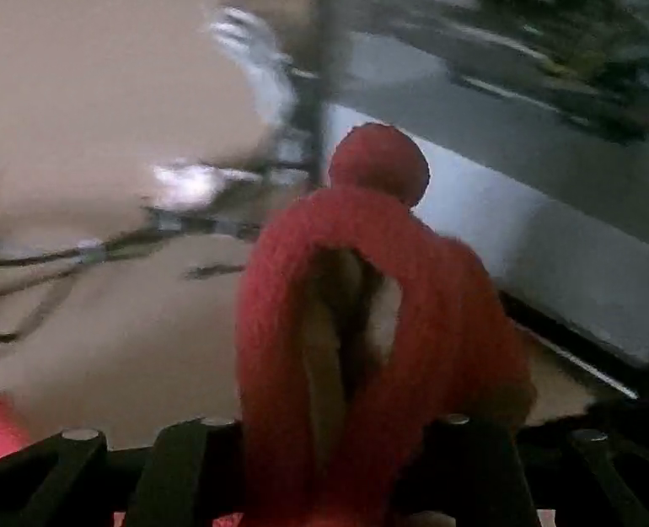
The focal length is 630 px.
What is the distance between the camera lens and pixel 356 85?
1.560 feet

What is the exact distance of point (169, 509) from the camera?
7.4 cm

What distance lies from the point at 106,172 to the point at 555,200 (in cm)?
35.2

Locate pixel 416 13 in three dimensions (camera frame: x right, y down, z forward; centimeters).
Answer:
(6.3, -17.1, 40.7)

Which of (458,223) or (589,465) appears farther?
(458,223)

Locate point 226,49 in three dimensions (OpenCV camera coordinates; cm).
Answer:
(-8.4, -18.2, 51.3)

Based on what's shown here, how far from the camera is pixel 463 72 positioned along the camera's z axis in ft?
1.314

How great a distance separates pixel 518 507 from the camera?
0.240 feet

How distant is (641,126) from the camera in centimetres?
31.6

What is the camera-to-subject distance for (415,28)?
1.354 feet

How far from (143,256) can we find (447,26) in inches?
11.80

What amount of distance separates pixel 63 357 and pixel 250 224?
204mm

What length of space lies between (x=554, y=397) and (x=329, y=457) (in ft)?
1.052

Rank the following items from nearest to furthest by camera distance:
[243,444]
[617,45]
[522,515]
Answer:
[522,515] → [243,444] → [617,45]

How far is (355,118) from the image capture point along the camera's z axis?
1.602 feet

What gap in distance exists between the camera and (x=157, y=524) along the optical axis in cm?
7.1

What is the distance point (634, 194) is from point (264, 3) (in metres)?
0.359

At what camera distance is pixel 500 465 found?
0.273 ft

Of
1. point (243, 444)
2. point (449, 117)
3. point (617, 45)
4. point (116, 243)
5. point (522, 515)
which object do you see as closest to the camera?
point (522, 515)

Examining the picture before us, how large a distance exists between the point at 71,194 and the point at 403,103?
10.83 inches

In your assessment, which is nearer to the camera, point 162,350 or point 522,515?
point 522,515

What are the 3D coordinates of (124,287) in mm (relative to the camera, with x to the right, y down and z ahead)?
(-156, 19, 476)

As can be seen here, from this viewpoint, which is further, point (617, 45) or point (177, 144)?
point (177, 144)
